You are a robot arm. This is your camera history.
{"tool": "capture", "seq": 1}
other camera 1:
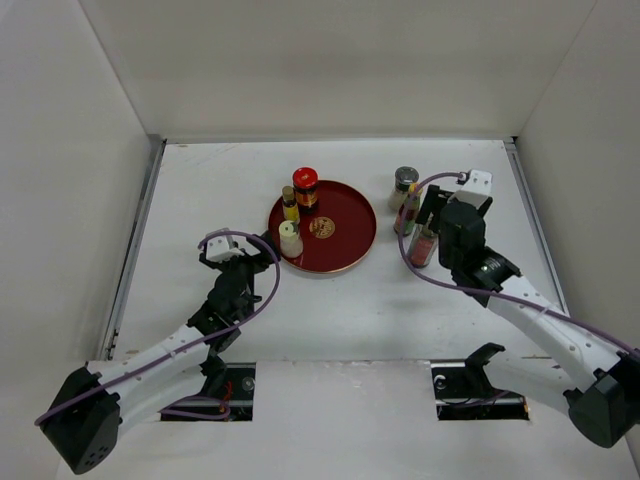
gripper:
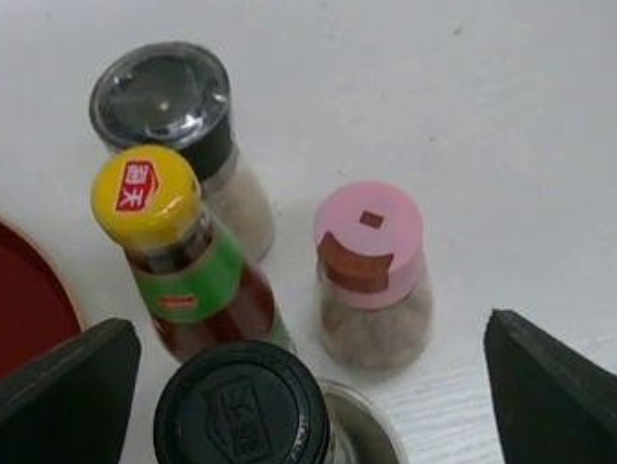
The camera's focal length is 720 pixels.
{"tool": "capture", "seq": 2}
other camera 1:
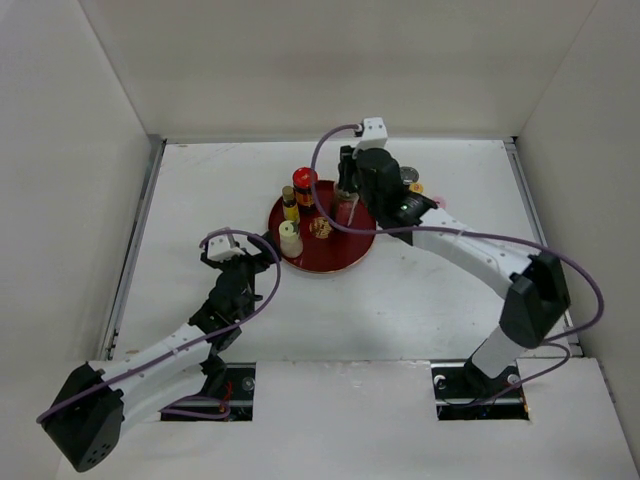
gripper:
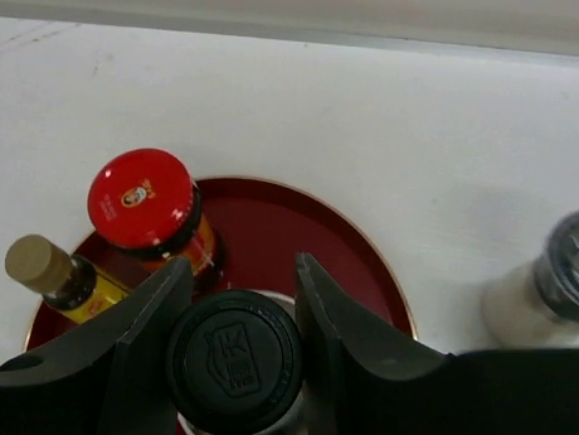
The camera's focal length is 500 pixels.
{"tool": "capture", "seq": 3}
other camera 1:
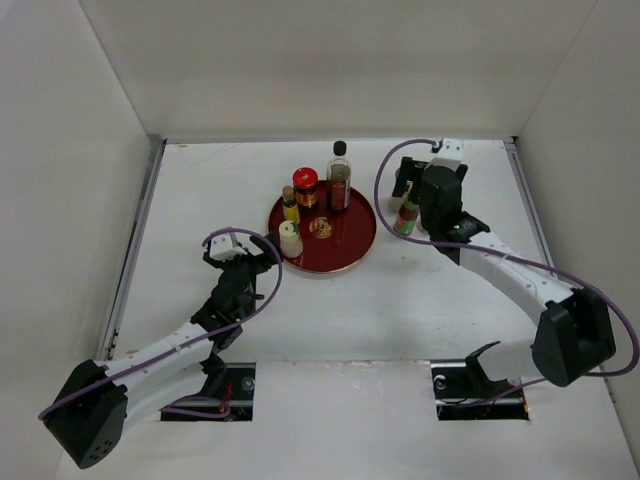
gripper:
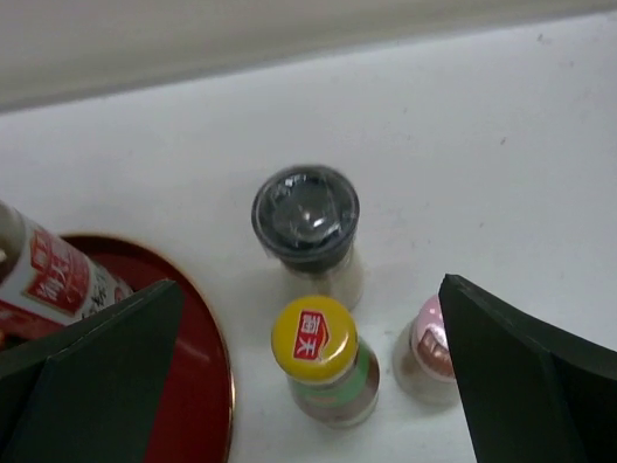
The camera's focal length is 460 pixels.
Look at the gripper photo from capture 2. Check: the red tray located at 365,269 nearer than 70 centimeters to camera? Yes
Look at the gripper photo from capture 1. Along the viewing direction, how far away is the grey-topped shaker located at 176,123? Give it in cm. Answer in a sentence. The photo places the grey-topped shaker located at 176,123 at a depth of 31 centimeters.
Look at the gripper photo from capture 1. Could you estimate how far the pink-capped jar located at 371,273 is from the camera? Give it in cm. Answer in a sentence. The pink-capped jar located at 371,273 lies at roughly 29 centimeters from the camera.
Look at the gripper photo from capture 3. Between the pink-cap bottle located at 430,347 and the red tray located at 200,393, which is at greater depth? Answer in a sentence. Of the pink-cap bottle located at 430,347 and the red tray located at 200,393, the one farther from the camera is the red tray.
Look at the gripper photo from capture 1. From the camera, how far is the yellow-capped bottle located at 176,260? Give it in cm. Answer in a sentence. The yellow-capped bottle located at 176,260 lies at roughly 23 centimeters from the camera.
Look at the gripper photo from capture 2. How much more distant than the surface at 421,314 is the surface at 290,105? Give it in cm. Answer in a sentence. The surface at 290,105 sits deeper in the scene than the surface at 421,314, by 9 centimeters.
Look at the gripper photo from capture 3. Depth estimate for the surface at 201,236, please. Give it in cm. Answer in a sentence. In camera coordinates, the surface at 201,236 has a depth of 41 centimeters.
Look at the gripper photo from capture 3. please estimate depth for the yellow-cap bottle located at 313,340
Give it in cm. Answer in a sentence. Along the camera's viewing axis, the yellow-cap bottle located at 313,340 is 17 centimeters out.
